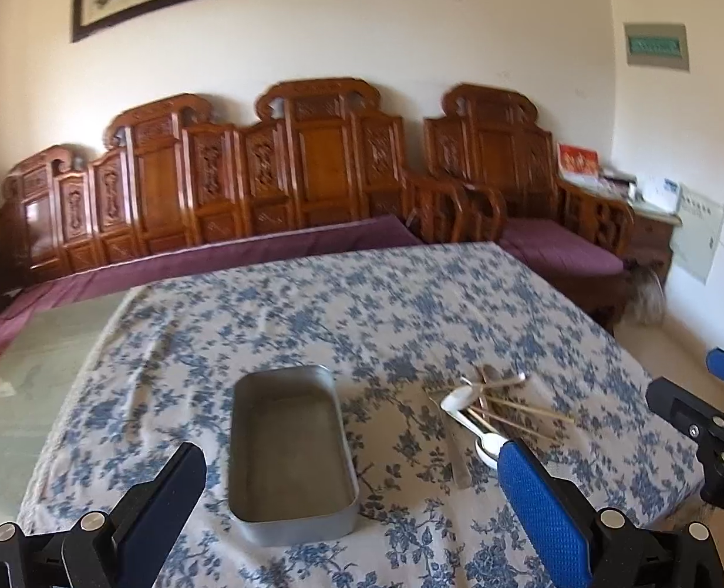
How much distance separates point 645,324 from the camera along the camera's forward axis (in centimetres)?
150.4

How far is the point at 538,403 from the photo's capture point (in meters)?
0.443

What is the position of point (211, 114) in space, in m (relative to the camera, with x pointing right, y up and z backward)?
(-0.634, 0.803, -1.335)

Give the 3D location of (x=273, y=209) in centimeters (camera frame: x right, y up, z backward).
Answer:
(-36.8, 36.3, -146.3)

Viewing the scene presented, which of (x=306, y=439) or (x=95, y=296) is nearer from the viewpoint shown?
(x=306, y=439)

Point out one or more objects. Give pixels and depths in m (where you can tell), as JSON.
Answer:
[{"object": "empty grey metal tray", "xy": [290, 447], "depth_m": 0.390}, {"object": "blue-flowered tablecloth", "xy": [352, 319], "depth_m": 0.640}, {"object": "glass-topped table", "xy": [30, 378]}]

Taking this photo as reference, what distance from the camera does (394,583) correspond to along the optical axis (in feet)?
0.806

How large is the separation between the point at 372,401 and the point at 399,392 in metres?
0.041

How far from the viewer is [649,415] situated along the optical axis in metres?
0.395

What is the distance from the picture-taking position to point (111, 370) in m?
0.520

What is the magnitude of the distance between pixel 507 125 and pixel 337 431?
1673 mm

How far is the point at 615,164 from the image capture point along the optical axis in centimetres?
172.2

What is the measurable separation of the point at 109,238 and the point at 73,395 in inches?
46.19

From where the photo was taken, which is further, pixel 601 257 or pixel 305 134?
pixel 305 134

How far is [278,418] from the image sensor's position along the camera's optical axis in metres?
0.431

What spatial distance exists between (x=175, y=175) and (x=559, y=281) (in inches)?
61.36

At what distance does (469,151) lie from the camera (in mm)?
1544

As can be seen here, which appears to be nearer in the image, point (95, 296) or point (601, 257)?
point (95, 296)
